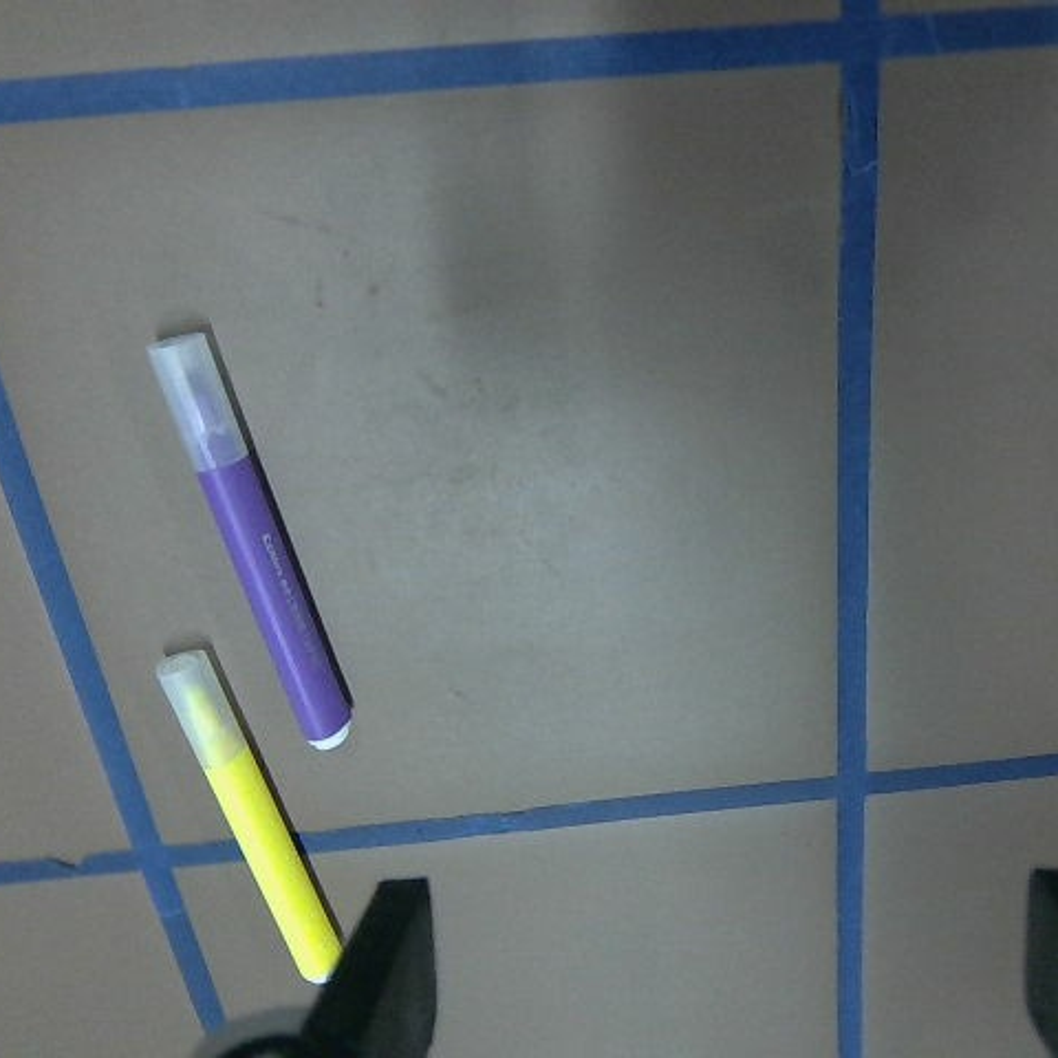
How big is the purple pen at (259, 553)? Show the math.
Real size ~ 13.5 cm
Opposite edges: (174, 338), (335, 746)
Apparent size = sqrt((335 - 174)**2 + (746 - 338)**2) = 439 px
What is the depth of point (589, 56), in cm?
25.6
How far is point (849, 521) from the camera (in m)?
0.314
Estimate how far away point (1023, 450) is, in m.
0.308
